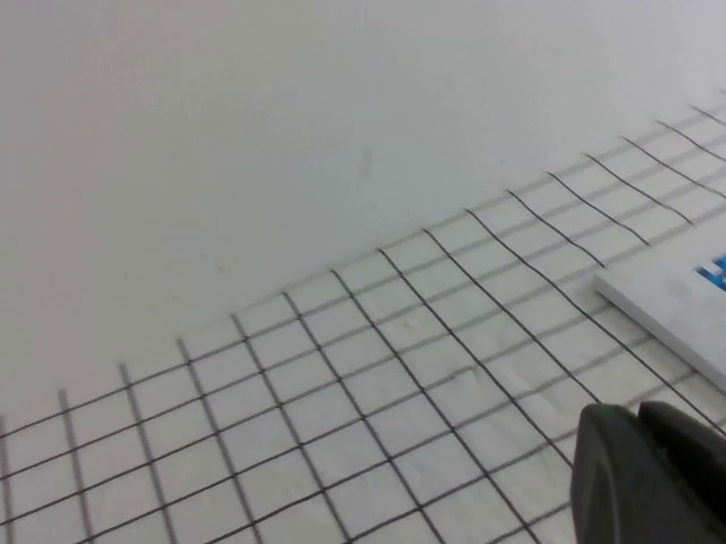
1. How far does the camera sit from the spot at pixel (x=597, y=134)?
701 millimetres
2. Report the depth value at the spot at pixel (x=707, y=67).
731 millimetres
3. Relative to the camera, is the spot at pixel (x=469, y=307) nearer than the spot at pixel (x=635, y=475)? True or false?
false
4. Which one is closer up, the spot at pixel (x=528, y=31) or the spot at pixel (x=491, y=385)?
the spot at pixel (x=491, y=385)
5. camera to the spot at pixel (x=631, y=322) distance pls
533 millimetres
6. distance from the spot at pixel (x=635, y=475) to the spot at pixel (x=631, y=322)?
480 millimetres
